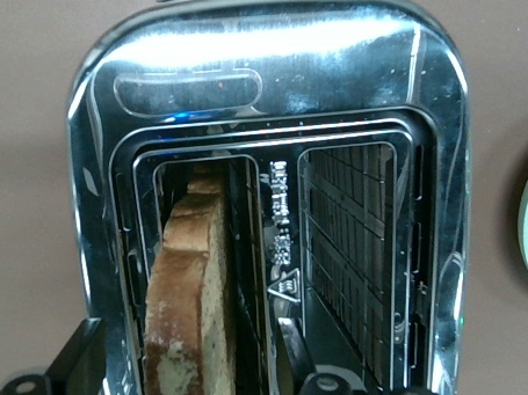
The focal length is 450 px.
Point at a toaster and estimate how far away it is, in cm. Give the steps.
Location: (324, 95)
Opposite edges: (76, 226), (467, 202)
Apparent span = sqrt((467 - 76)**2 + (226 - 202)**2) = 392 px
Physical span ~ 14.8 cm
Depth = focal length * physical span / apparent span = 450 * 14.8 / 392 = 17.0 cm
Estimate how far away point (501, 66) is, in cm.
34.9
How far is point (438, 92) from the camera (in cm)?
15.9
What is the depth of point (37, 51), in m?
0.316
